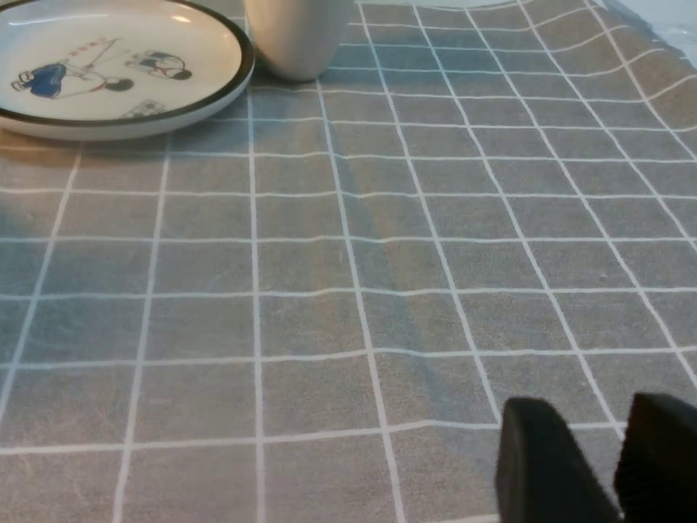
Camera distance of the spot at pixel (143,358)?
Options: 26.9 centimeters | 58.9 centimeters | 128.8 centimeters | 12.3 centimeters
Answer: 26.9 centimeters
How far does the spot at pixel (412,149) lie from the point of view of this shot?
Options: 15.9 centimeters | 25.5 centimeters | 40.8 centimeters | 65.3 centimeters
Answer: 40.8 centimeters
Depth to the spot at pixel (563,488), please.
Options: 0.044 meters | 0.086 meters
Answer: 0.086 meters
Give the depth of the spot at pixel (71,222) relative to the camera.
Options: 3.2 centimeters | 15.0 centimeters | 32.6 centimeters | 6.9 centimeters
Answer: 32.6 centimeters
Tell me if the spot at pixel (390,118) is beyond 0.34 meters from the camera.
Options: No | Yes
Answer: Yes
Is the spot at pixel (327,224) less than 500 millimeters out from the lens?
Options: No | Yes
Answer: Yes
